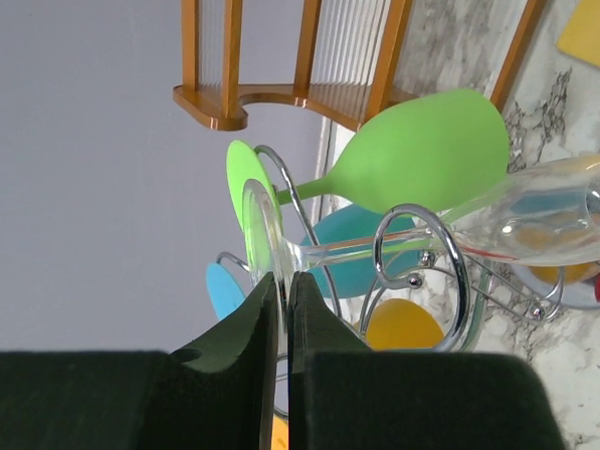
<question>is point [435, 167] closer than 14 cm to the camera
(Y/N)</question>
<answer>N</answer>
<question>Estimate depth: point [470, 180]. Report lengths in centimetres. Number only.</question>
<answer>25</answer>
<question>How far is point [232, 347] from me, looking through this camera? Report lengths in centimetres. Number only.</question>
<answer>8</answer>
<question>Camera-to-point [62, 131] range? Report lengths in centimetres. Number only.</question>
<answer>48</answer>
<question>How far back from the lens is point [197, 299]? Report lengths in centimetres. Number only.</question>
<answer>71</answer>
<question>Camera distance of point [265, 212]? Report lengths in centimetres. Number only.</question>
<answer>17</answer>
